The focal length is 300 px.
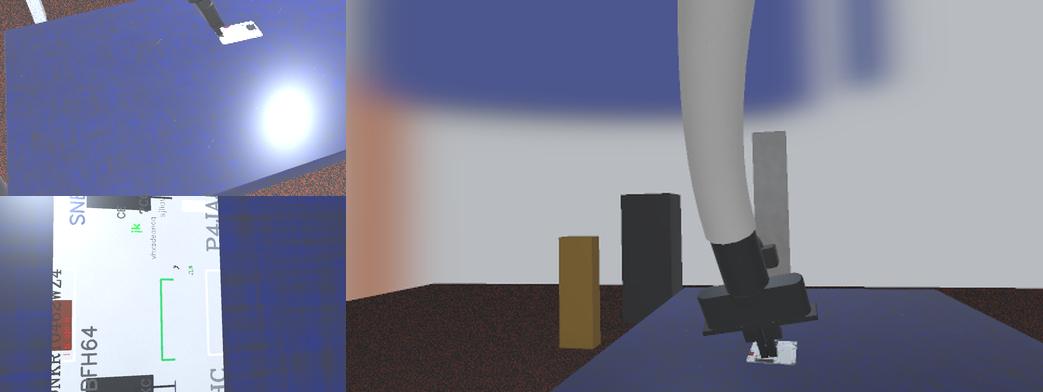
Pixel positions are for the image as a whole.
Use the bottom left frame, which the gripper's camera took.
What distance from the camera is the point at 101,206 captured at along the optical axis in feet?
0.32

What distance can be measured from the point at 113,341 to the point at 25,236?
4.3 cm

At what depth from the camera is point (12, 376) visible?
9.0cm

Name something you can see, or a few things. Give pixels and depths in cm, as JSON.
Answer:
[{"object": "card", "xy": [137, 295], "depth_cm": 9.8}]

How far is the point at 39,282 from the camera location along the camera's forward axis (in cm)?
9.4

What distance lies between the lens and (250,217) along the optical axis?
4.27 inches

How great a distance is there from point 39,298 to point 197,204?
0.06m

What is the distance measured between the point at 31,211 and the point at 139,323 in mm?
49

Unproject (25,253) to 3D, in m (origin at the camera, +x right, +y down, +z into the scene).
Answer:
(-0.045, -0.012, 0.094)

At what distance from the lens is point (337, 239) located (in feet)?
0.37

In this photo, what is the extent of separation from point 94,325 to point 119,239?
29 mm

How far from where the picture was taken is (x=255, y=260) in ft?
0.35

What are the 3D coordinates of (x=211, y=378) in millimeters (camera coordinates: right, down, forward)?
(13, 28, 100)

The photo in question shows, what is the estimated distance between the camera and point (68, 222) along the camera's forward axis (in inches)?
3.79

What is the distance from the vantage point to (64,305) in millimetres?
94
